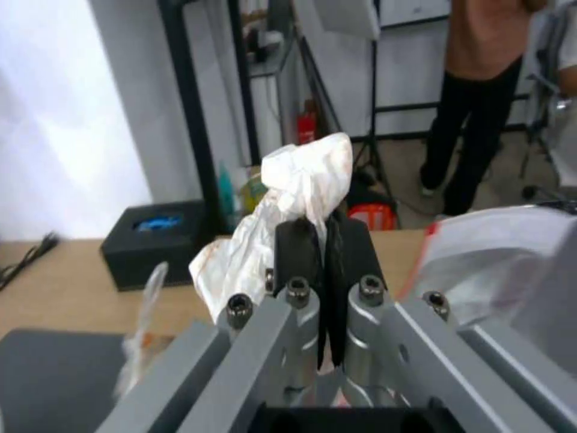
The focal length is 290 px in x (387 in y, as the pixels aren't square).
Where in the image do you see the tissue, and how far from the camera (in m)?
(297, 186), 0.127 m

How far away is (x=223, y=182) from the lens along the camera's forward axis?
100.4 cm

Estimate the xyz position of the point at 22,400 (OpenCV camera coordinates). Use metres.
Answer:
(-0.468, 0.241, 0.507)

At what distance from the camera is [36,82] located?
640 mm

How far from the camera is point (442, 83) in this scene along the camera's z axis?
5.612ft

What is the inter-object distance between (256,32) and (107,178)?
1353 mm

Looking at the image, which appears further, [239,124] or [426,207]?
[426,207]

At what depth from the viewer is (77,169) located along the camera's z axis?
726mm

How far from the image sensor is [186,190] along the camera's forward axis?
91.7cm

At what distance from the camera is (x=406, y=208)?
2.17 meters

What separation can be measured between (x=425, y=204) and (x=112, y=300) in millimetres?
2085

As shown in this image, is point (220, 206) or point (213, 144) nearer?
point (220, 206)

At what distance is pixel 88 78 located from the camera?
0.63 metres

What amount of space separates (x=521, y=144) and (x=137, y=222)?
298.3 centimetres

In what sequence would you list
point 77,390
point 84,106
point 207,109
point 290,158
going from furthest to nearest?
point 207,109
point 84,106
point 77,390
point 290,158

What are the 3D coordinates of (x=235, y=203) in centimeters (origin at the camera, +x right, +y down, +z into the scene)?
(-19.5, -3.4, 103.6)

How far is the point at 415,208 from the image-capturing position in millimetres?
2156

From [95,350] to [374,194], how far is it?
1796 mm
